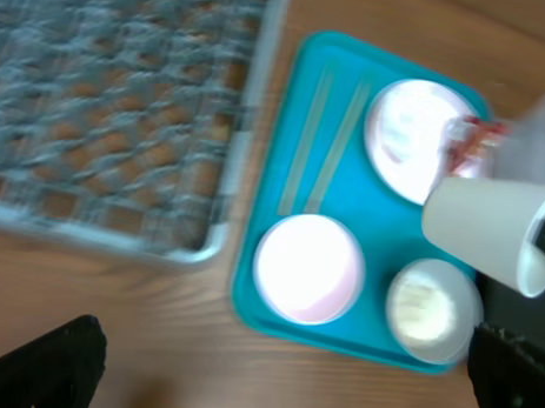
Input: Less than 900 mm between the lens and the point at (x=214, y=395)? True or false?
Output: true
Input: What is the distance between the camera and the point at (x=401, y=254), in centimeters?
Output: Depth: 49.8 cm.
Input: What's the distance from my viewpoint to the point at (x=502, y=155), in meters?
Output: Somewhere near 0.547 m.
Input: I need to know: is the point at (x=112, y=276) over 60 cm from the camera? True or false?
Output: false
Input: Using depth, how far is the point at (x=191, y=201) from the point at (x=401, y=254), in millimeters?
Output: 278 mm or so.
